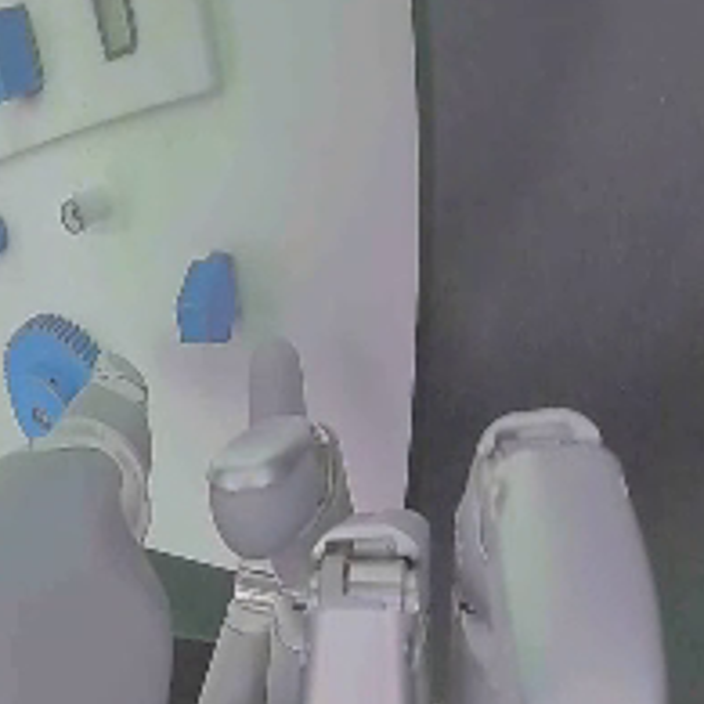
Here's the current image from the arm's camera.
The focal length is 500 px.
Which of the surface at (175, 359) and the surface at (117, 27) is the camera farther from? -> the surface at (175, 359)
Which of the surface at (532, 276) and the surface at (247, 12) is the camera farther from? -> the surface at (532, 276)
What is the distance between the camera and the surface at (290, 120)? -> around 133 mm
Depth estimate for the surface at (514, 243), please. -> around 143 mm
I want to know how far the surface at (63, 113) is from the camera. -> around 133 mm
